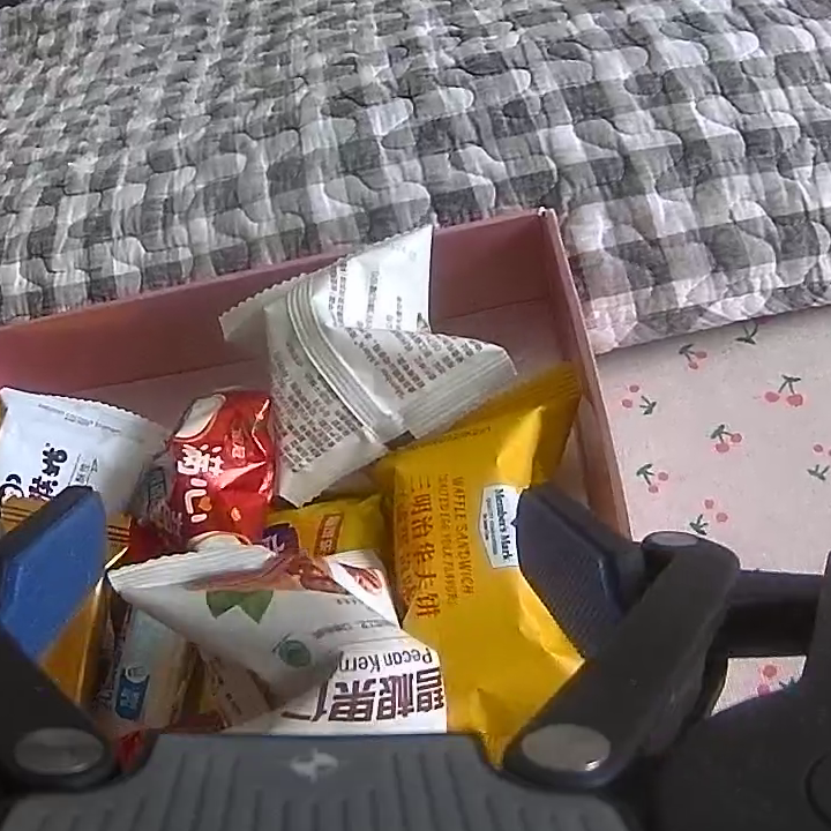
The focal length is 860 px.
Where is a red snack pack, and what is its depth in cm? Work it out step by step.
Position in the image: (224, 455)
Edges: (164, 467), (275, 473)
Apparent span = sqrt((275 - 164)**2 + (473 - 467)**2) = 111 px
True span ~ 3.2 cm
Depth = focal length * true span / apparent span = 860 * 3.2 / 111 = 24.8 cm
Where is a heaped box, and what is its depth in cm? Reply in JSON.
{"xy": [154, 351], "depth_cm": 32.6}
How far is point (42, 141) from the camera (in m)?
0.47
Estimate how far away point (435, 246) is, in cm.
29.0
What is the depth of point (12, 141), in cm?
48.7
